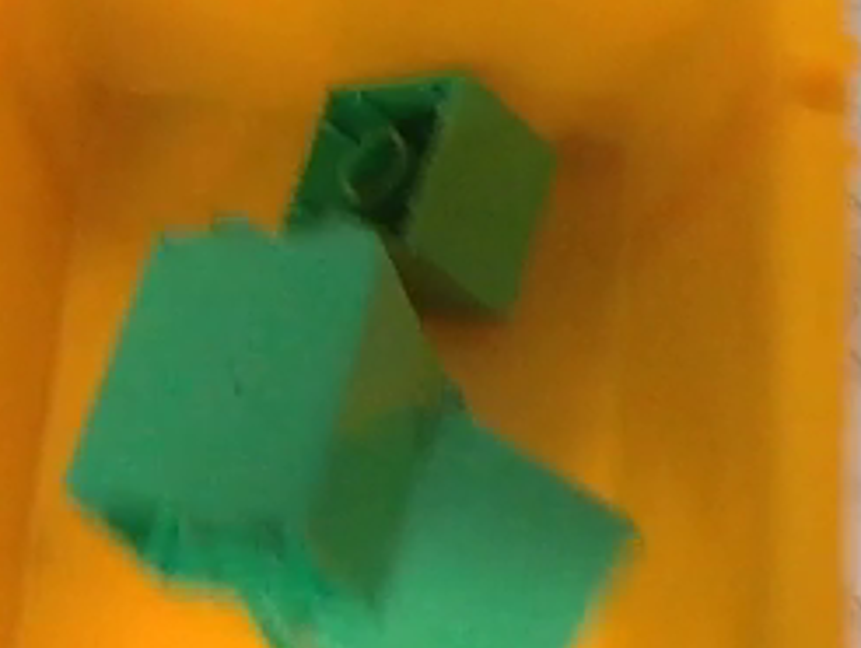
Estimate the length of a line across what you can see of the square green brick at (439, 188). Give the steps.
Physical size ~ 4.0 cm
Edge pixels: (315, 143), (536, 223)
Size in pixels = sqrt((536 - 315)**2 + (223 - 143)**2) = 235 px
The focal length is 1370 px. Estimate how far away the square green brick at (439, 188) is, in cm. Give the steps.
Distance = focal length * physical size / size in pixels = 1370 * 4.0 / 235 = 23.3 cm
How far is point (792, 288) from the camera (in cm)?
16.5
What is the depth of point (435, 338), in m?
0.24
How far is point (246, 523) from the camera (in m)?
0.16
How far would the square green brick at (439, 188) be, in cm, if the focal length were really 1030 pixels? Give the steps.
Distance = focal length * physical size / size in pixels = 1030 * 4.0 / 235 = 17.5 cm
